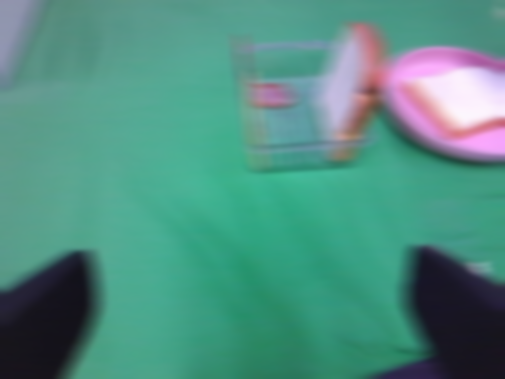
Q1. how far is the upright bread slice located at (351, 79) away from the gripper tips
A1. ~34.3 cm

